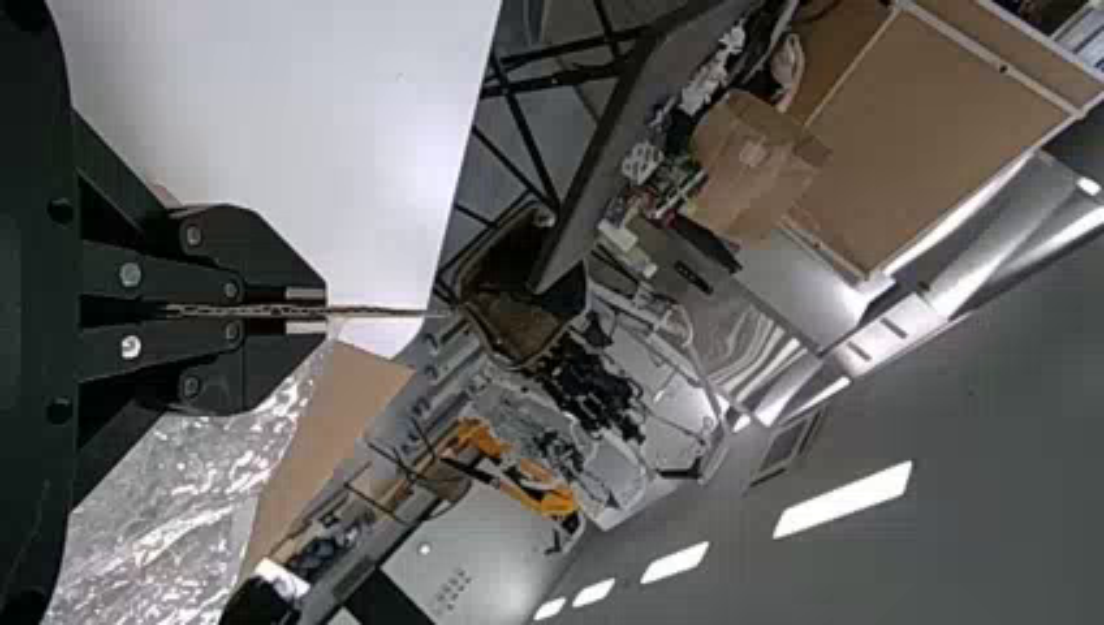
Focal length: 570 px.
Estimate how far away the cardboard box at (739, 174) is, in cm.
153.8
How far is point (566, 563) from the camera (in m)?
9.682
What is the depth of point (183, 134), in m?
0.264
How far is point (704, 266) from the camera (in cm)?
463.9
